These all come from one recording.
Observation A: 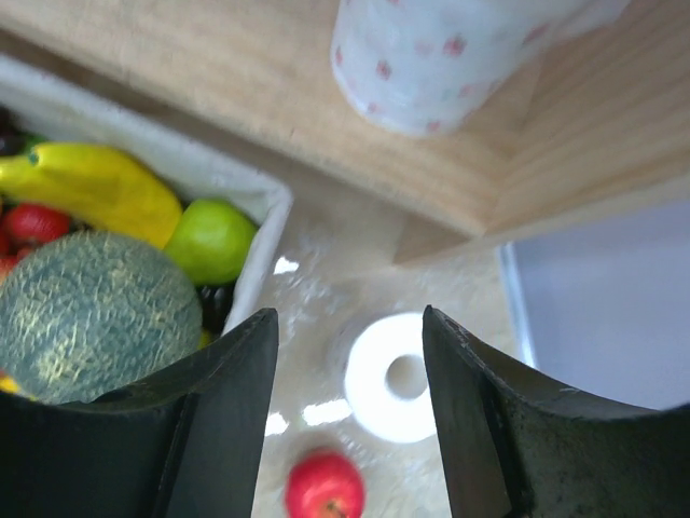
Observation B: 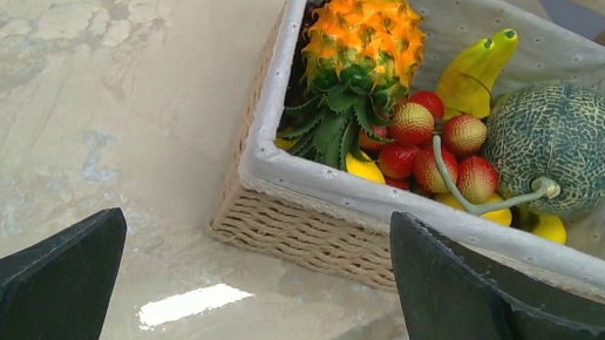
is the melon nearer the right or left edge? right
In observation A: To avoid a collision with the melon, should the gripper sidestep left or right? right
